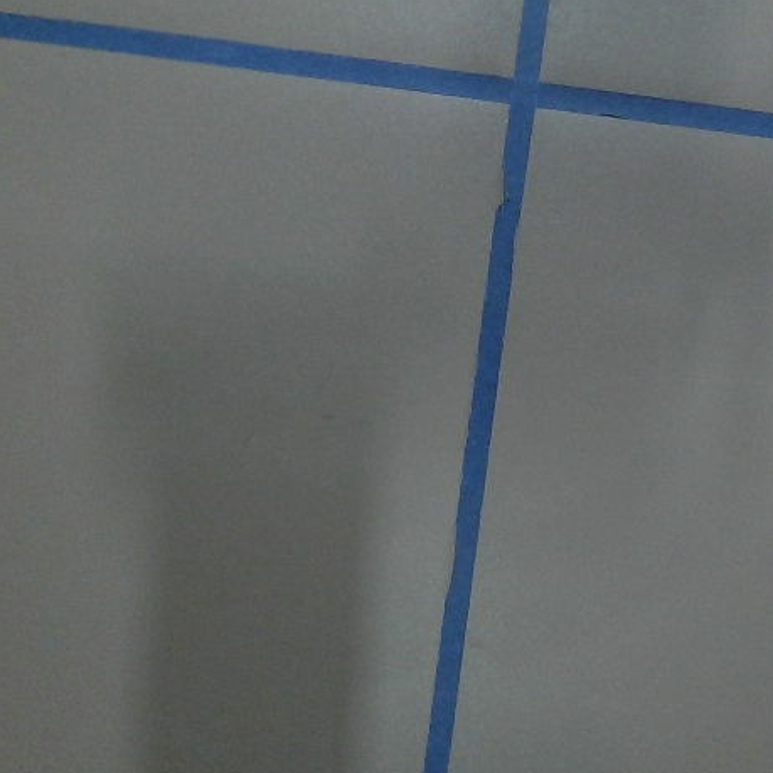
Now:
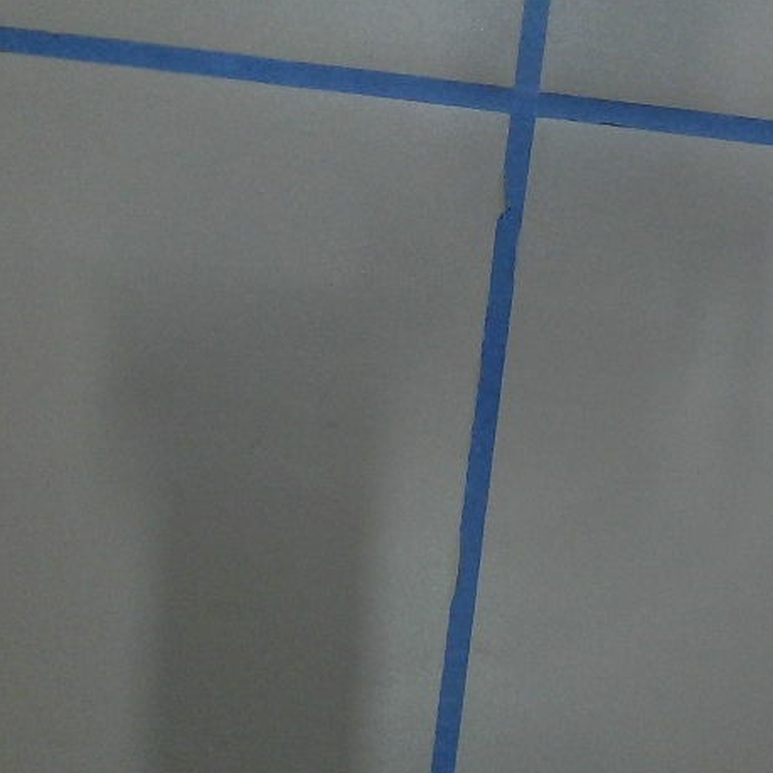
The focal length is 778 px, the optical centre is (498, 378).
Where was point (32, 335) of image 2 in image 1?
[26, 324]
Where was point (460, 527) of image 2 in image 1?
[456, 521]
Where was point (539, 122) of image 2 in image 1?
[539, 112]
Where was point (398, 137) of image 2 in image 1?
[396, 127]
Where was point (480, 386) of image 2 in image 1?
[478, 379]
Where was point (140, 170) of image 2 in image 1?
[136, 159]
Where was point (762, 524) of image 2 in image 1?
[759, 520]
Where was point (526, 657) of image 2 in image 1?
[521, 652]
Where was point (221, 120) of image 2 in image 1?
[218, 108]
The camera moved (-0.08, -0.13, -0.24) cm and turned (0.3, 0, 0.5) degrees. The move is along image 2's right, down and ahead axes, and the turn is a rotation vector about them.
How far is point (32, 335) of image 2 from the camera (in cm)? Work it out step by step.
Same point in image 1: (26, 324)
Lens distortion: small
Corrected for the turn = (26, 324) rotated by (-0.3, 0, -0.5) degrees = (26, 332)
Shift in x = 26 - 32 = -6 px, too small to triangulate
Depth by eye: about 31.5 cm
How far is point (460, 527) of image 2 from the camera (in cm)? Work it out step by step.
Same point in image 1: (456, 521)
Lens distortion: small
Corrected for the turn = (456, 521) rotated by (-0.3, 0, -0.5) degrees = (457, 526)
Shift in x = 457 - 460 = -3 px, too small to triangulate
Depth by eye: about 32.4 cm
